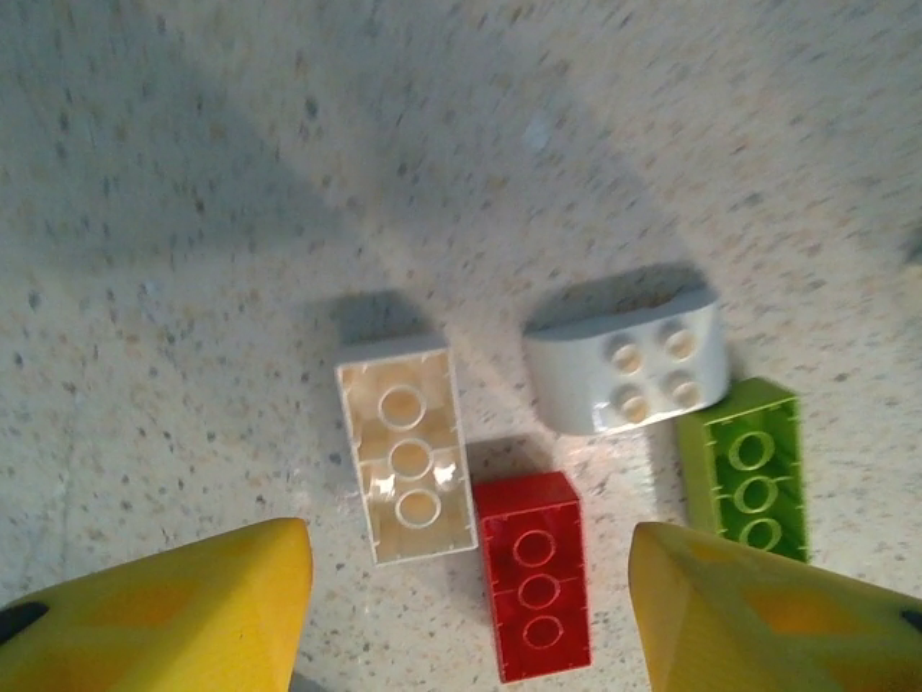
**Question:** A person facing toward the camera: which side of the red brick at x=536, y=591 is the green brick at x=748, y=467 on for them, left or right?
**Answer:** left

**Question:** If a bug swapped left and right in a detector, which object would it wrongly call the left one, the red brick at x=536, y=591 or the green brick at x=748, y=467?
**Answer:** the green brick

**Question:** Seen from the reverse side of a transparent slide of this photo, which side of the cream brick at x=406, y=459 is the white rounded brick at x=627, y=375 on: right or left?
**Answer:** left

